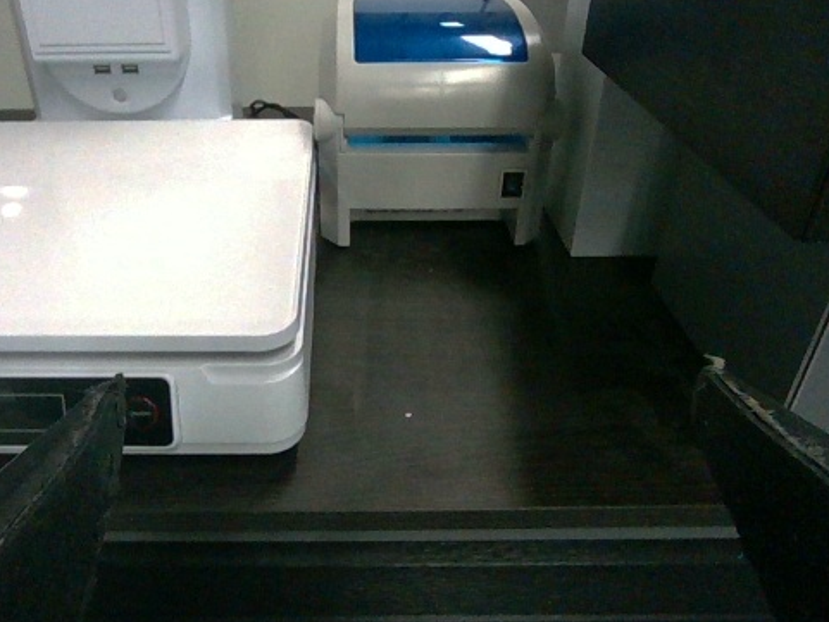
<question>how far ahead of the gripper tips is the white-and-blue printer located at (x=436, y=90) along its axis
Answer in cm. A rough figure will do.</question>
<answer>41</answer>
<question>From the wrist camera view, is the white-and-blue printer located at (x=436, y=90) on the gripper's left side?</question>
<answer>no</answer>
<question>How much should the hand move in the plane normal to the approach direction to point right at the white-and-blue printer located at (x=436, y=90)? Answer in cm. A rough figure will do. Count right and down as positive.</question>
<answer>6, 8</answer>
